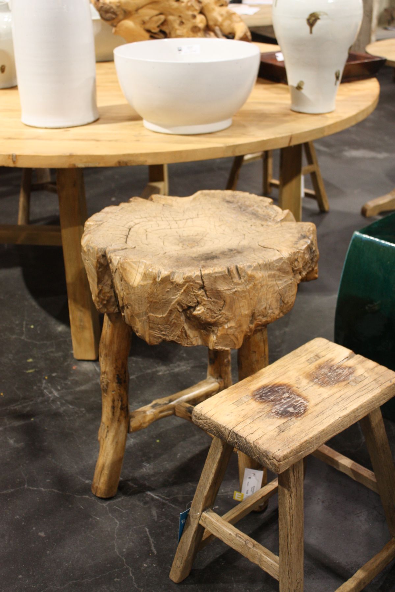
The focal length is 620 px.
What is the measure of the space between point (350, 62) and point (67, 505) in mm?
1618

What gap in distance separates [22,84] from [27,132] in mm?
120

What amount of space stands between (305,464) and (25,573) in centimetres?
71

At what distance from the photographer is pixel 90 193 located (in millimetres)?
3320

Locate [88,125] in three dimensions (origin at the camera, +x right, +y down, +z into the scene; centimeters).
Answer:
(-29, -46, 168)

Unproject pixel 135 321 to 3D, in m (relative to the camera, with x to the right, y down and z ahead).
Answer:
(-0.12, 0.05, 1.17)

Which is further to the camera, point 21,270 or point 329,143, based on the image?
point 329,143

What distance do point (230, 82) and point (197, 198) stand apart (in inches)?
11.8

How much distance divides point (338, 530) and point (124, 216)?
2.77 feet

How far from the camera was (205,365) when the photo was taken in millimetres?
1977

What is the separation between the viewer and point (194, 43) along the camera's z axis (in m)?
1.77

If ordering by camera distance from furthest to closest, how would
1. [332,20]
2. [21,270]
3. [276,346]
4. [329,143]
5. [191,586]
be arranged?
[329,143]
[21,270]
[276,346]
[332,20]
[191,586]

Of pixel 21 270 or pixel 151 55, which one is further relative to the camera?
pixel 21 270

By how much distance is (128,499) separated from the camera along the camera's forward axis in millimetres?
1474

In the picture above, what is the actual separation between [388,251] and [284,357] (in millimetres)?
498

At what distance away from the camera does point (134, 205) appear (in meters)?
1.42

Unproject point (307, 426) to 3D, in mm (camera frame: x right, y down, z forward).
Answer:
(182, 215, 1023)

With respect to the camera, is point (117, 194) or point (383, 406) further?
point (117, 194)

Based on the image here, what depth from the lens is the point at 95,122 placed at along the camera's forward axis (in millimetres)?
1701

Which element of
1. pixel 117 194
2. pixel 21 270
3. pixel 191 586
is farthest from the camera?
pixel 117 194

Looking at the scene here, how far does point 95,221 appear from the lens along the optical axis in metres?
1.32

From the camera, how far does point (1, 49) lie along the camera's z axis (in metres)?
1.87

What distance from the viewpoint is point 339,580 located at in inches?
50.1
